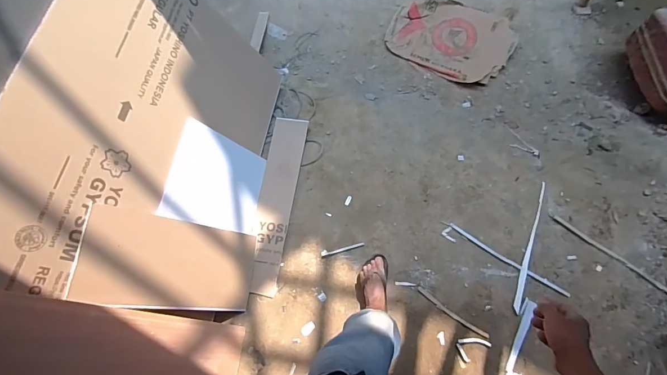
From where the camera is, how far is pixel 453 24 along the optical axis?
2.09m

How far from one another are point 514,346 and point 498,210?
0.53 m

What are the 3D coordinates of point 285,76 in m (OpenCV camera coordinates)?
(-0.262, -0.597, 1.977)

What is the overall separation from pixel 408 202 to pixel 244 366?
3.038 ft

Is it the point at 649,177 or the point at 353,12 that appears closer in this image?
the point at 649,177

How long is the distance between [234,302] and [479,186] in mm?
1139

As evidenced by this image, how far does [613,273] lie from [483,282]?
52.3 centimetres

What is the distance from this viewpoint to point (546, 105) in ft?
6.10

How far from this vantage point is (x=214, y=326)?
1.32 m

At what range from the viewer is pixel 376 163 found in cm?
163.0

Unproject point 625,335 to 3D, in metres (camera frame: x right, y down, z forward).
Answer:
(1.085, 0.550, 1.303)

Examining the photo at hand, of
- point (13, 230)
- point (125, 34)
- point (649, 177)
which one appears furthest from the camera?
point (649, 177)

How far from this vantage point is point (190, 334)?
4.110 feet

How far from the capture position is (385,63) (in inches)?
80.52

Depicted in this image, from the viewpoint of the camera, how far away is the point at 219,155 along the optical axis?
142.6cm

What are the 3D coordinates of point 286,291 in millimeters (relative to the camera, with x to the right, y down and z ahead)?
(-190, 422, 1433)

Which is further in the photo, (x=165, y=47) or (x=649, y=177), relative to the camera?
(x=649, y=177)

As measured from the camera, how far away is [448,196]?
1.56 meters

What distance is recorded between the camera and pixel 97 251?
1094 mm

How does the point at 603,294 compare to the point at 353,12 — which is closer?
the point at 603,294

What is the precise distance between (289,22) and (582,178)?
176.6cm

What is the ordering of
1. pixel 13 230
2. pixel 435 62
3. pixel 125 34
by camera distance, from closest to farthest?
pixel 13 230
pixel 125 34
pixel 435 62

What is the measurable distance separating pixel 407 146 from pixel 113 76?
3.879 feet
